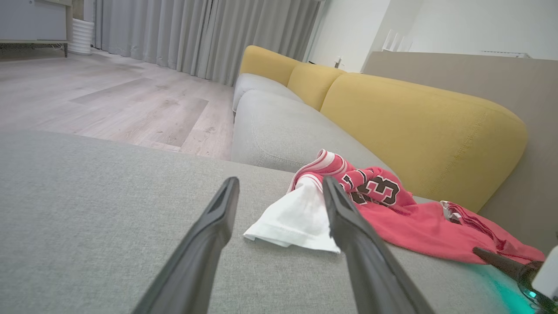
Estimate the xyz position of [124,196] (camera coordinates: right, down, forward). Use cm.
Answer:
(-16.8, 3.1, 22.7)

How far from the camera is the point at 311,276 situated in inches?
8.20

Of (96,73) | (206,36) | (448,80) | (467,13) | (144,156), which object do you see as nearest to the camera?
(144,156)

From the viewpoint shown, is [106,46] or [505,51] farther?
[106,46]

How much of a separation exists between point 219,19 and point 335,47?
1745 millimetres

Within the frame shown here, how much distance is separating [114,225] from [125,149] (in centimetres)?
17.3

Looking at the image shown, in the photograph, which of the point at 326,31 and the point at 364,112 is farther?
the point at 326,31

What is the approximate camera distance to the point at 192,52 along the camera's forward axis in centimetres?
303.9

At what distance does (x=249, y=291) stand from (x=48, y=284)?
0.14 m

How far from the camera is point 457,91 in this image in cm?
96.1

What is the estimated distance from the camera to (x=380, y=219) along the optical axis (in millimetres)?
318

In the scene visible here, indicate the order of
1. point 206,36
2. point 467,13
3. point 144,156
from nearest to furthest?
point 144,156 → point 467,13 → point 206,36

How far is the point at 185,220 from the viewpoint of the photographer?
8.73 inches

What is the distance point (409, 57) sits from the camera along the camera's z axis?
50.42 inches

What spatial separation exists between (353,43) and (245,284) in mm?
2279

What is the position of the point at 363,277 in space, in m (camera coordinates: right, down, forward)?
(0.027, 0.035, 0.067)

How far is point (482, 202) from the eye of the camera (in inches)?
29.48

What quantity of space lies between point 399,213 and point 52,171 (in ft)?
1.64

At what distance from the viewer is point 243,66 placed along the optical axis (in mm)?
2580

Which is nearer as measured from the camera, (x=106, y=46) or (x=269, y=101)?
(x=269, y=101)

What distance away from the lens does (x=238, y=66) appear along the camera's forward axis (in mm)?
3224

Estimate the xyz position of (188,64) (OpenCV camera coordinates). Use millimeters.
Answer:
(-1333, -1513, 3107)

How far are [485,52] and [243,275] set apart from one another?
1670mm
